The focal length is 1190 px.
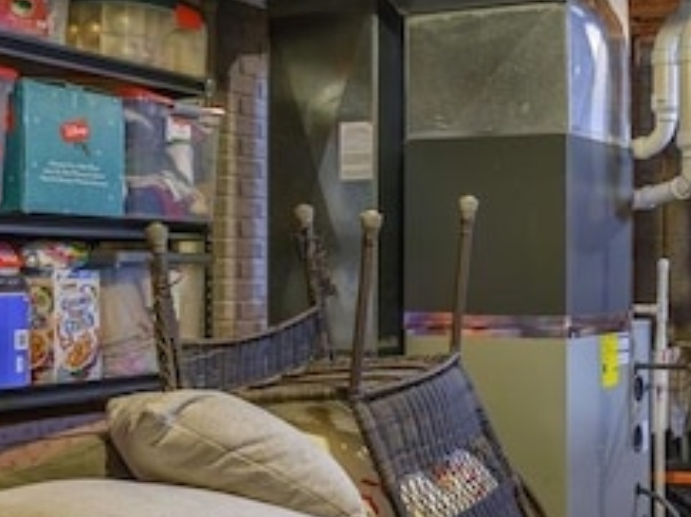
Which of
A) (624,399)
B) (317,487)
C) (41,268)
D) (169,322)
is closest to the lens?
(317,487)

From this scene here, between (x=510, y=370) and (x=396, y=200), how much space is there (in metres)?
0.80

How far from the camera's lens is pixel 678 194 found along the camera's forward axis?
4.41 meters

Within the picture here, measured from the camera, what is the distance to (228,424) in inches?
83.0

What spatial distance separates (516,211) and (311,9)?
3.55 ft

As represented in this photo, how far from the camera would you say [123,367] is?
3.61m

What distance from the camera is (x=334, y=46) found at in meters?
4.28

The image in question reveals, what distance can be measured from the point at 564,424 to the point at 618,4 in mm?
1601

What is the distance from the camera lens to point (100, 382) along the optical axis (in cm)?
350

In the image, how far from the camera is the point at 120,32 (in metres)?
3.67

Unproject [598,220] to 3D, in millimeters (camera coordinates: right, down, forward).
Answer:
(862, -133, 3994)

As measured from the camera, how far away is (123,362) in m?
3.61

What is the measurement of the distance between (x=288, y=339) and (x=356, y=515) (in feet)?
2.99

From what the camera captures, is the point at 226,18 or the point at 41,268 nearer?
the point at 41,268

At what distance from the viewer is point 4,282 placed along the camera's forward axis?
3276mm

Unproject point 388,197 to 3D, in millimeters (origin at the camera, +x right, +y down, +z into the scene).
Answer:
(155, -213, 4207)

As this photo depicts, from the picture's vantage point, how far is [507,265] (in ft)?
12.6

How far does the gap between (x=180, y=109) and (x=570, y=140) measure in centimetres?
122

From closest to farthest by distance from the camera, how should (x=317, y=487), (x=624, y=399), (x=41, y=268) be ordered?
(x=317, y=487), (x=41, y=268), (x=624, y=399)

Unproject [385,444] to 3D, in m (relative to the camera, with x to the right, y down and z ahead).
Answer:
(0.09, 0.41, 2.63)

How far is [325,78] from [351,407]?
1.93m

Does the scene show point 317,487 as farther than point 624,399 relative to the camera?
No
